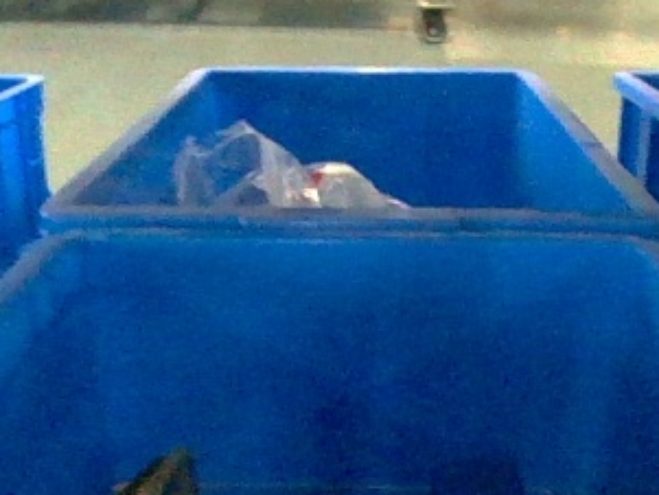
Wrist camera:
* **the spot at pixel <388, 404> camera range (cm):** 49.0
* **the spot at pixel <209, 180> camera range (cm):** 71.1
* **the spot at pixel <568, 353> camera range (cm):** 46.9
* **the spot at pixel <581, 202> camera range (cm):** 60.9
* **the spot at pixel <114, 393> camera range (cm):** 49.5
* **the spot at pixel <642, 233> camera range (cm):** 46.5
